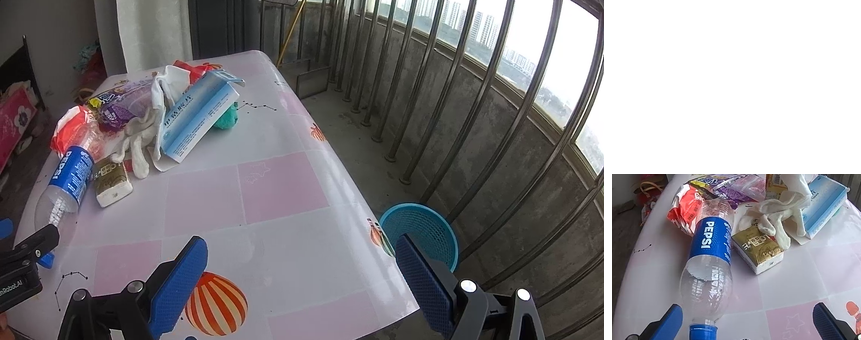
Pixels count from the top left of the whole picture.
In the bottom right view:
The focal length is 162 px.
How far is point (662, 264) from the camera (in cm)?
25.5
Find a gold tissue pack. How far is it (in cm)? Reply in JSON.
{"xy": [759, 250], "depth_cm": 23.2}
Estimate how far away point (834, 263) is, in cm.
24.5
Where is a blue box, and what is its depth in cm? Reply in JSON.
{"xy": [823, 206], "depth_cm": 25.8}
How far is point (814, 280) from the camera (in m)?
0.23
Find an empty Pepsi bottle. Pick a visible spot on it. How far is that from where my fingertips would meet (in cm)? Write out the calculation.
Where the fingertips would meet: pixel (747, 303), depth ≈ 13.1 cm
Empty Pepsi bottle: pixel (708, 272), depth ≈ 17.8 cm
Forward = object depth - fingertip depth = 17.8 - 13.1 = 4.7 cm
Right of the fingertips ≈ -4.4 cm
Down from the fingertips ≈ -2.2 cm
Total distance = √(forward² + right² + down²) = √(4.7² + (-4.4)² + (-2.2)²) = 6.8 cm
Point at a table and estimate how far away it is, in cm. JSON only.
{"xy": [839, 272], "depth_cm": 23.4}
